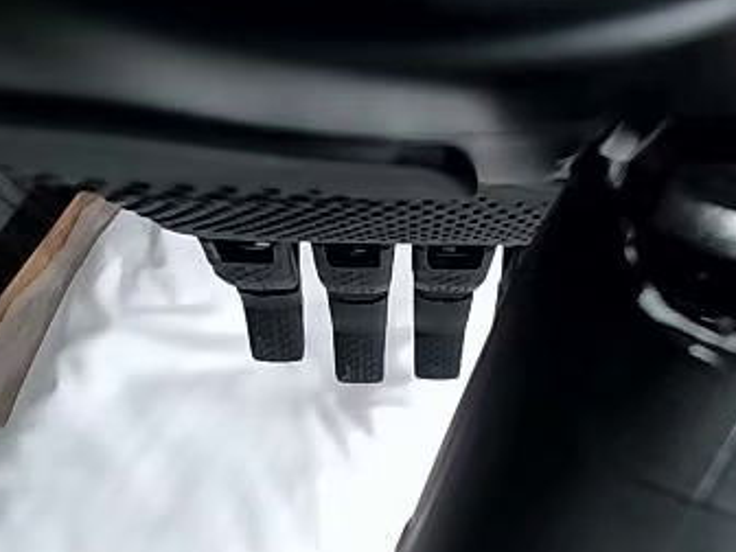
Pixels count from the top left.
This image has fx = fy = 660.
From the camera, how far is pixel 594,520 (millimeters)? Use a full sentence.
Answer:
Pixel 594,520 appears at a camera distance of 57 mm.
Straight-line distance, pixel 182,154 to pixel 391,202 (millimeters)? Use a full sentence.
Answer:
In the real scene, pixel 182,154 and pixel 391,202 are separated by 30 mm, point to point.
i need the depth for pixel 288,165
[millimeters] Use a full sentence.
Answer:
Pixel 288,165 is at a depth of 68 mm.
